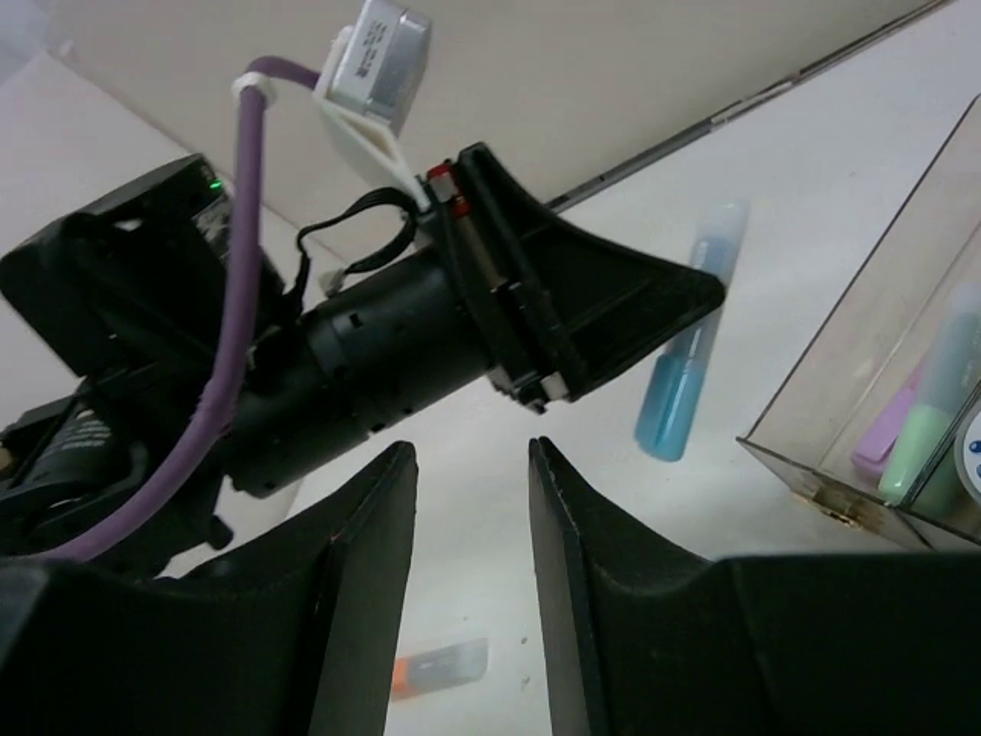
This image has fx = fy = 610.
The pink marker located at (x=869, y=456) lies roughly 23.6 cm from the fingertips.
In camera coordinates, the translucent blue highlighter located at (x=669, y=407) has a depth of 25.7 cm.
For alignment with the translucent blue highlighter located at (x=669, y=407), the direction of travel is right.
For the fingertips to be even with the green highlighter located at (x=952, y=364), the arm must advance 9.4 cm.
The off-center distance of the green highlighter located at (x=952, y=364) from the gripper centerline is 21.3 cm right.
